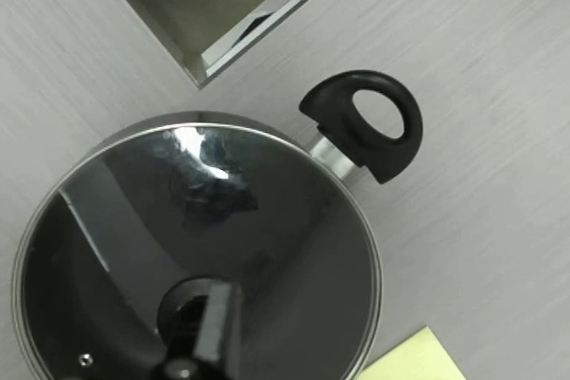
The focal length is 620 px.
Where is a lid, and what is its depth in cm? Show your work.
Position in the image: (290, 225)
Opposite edges: (26, 237), (380, 273)
Size in the image = sqrt((380 - 26)**2 + (273 - 237)**2) = 356 px
Real size ~ 23.3 cm
Distance from the camera = focal length * real size / size in the image = 620 * 23.3 / 356 = 40.6 cm
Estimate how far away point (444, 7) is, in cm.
48.3
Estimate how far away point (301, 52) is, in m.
0.48
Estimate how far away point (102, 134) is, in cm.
47.6
